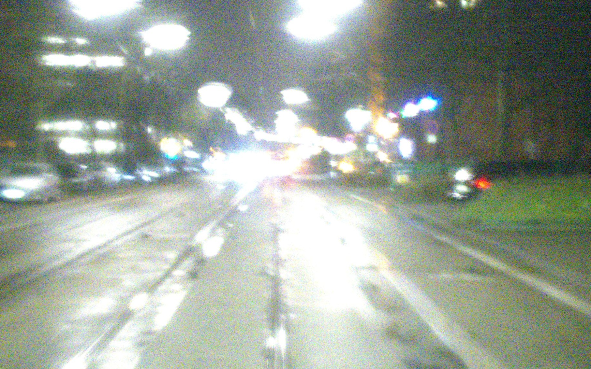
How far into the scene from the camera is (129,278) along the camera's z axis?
1401 cm

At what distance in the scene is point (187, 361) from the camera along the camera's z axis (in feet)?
27.4

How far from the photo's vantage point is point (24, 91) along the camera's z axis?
154ft

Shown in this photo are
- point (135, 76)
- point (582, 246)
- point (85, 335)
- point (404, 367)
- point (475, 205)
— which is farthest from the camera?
point (135, 76)

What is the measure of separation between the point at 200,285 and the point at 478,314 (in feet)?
11.7

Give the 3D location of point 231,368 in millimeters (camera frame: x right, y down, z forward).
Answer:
(-462, 1313, 8021)

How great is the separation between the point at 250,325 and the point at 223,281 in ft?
11.5

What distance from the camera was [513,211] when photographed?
77.6ft

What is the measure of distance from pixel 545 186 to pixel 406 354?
15.9 meters

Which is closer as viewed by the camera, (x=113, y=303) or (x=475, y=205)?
(x=113, y=303)

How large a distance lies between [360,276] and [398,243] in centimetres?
518

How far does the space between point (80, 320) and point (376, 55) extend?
176 feet

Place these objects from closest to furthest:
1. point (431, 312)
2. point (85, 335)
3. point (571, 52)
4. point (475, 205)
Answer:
point (85, 335) < point (431, 312) < point (475, 205) < point (571, 52)

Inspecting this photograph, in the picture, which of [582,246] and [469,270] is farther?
[582,246]

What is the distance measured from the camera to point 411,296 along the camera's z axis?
12344mm

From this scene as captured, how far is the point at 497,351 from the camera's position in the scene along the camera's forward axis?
8999 millimetres

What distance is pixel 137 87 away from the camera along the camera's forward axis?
64674mm

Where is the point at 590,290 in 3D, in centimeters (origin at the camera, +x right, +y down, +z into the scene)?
(343, 123, 1299)

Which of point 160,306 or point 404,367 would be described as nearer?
point 404,367

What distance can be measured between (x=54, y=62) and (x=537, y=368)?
39.4 m

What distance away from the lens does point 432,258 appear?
55.1ft

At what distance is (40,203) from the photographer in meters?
39.3

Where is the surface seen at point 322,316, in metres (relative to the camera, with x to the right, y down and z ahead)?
(0.25, 1.25, 10.60)
